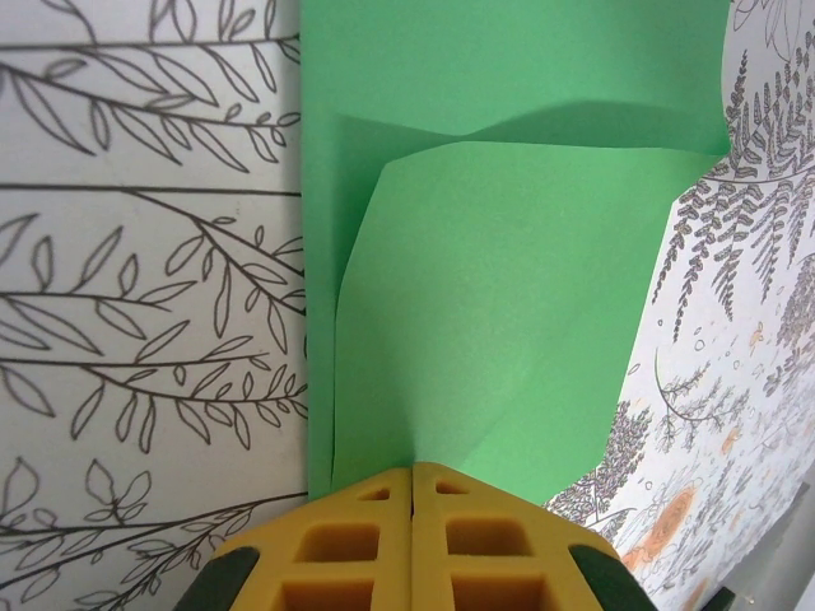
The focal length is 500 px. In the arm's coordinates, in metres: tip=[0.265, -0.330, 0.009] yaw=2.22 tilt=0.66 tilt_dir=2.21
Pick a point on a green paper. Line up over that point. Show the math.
Green paper: pixel (420, 75)
Where the gripper would land: (406, 487)
Error right in the image ≈ 0.004 m
Error up in the image ≈ 0.071 m
Image right, in the arm's axes = (cos(yaw), sin(yaw)) = (cos(2.22), sin(2.22)) = (-0.605, 0.797)
Image up, in the arm's axes = (-sin(yaw), cos(yaw)) = (-0.797, -0.605)
Move = error right · image right + error up · image up = 0.004 · (-0.605, 0.797) + 0.071 · (-0.797, -0.605) = (-0.059, -0.040) m
Target = tip + move = (0.265, -0.330) + (-0.059, -0.040) = (0.206, -0.370) m
Distance to move = √((-0.059)² + (-0.040)²) = 0.071 m
Already lined up (within 0.02 m)? 0.071 ≥ 0.02, so no
